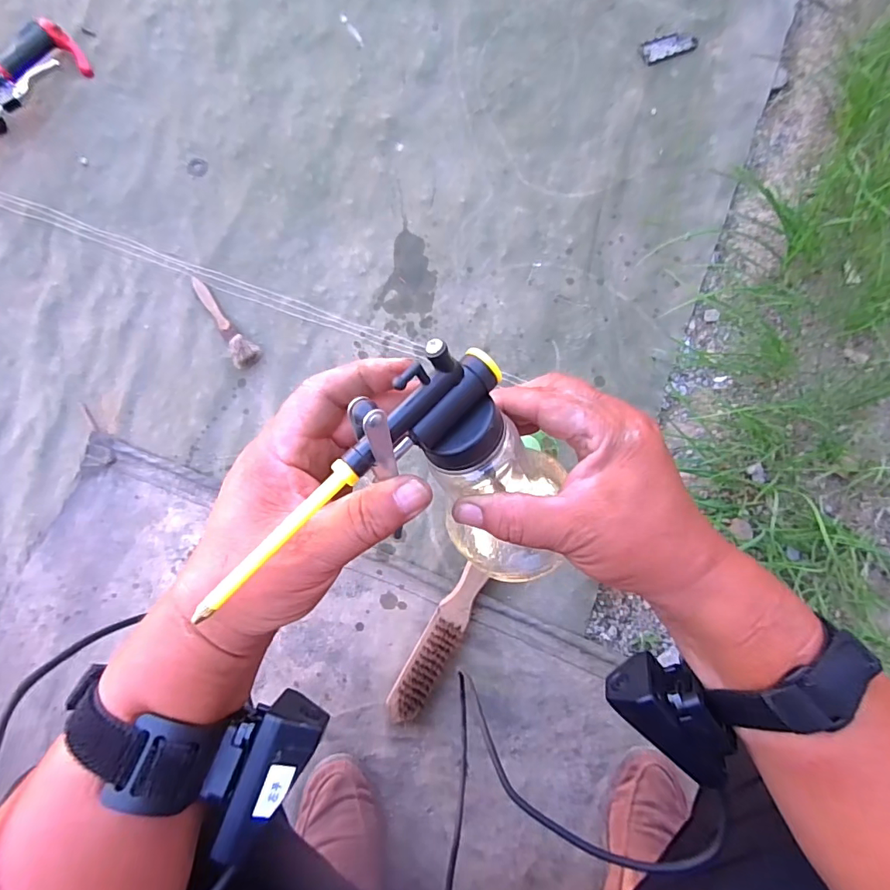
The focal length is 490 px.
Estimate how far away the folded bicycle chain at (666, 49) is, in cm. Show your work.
Edges: (641, 57), (697, 38)
Actual size across the line of sight ≈ 8.9 cm
Size in pixels = √((697 − 641)² + (57 − 38)²) = 59 px
Distance = focal length × actual size / size in pixels = 490 × 8.9 / 59 = 73.9 cm
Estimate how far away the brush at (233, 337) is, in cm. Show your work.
Edges: (196, 277), (246, 368)
Actual size across the line of sight ≈ 14.8 cm
Size in pixels = √((246 − 196)² + (368 − 277)²) = 104 px
Distance = focal length × actual size / size in pixels = 490 × 14.8 / 104 = 69.7 cm
